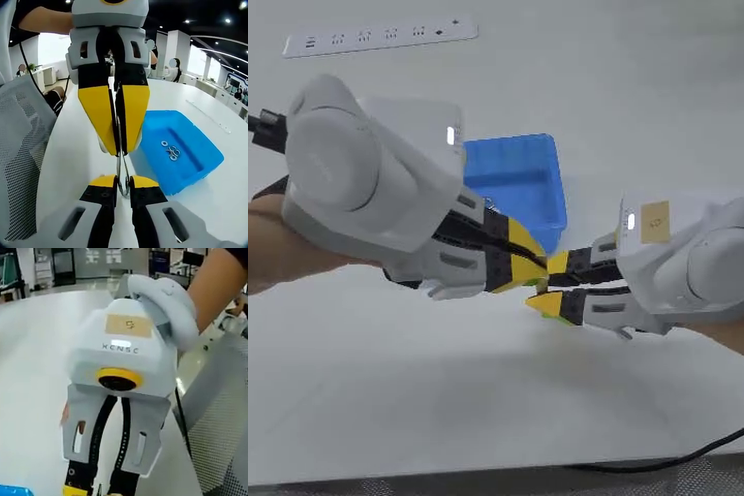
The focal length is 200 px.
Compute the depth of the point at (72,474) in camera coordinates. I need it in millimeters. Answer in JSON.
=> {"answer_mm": 140}
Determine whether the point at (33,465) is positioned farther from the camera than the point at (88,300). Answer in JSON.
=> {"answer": false}
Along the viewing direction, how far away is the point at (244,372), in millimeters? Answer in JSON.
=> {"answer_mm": 242}
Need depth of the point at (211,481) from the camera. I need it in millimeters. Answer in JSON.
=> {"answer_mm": 238}
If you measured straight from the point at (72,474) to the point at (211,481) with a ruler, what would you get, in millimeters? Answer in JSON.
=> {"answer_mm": 211}
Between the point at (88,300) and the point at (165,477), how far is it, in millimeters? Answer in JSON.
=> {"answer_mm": 1095}
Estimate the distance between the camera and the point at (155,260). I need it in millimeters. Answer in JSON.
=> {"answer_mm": 5167}
